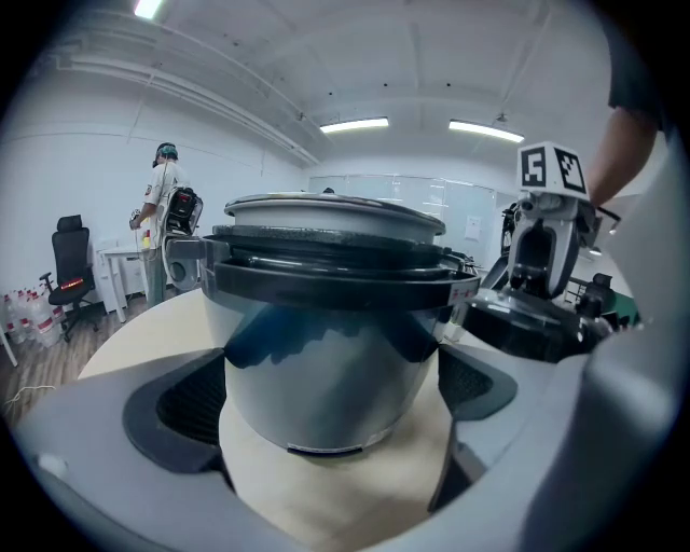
hey which is further back, the point at (452, 137) or the point at (325, 139)
The point at (325, 139)
So how far away from us is the point at (307, 159) in this picture?
369 cm
What's the camera's distance to the point at (452, 232)?
317 cm
In this picture, how far from the camera is the point at (210, 187)?
216 cm
Could you estimate how far the point at (435, 141) is from the camera?
285 cm
